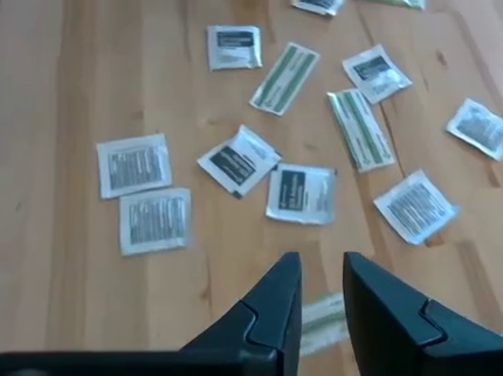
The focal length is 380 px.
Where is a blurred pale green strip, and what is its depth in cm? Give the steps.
Location: (321, 321)
Opposite edges: (318, 302), (324, 347)
Span in the image = sqrt((324 - 318)^2 + (347 - 302)^2) = 45 px
Actual span ≈ 3.2 cm
Distance from the camera = focal length * actual span / span in the image = 380 * 3.2 / 45 = 27.0 cm
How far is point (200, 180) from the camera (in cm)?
32.0
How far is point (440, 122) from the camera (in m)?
0.365
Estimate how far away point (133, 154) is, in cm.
32.4
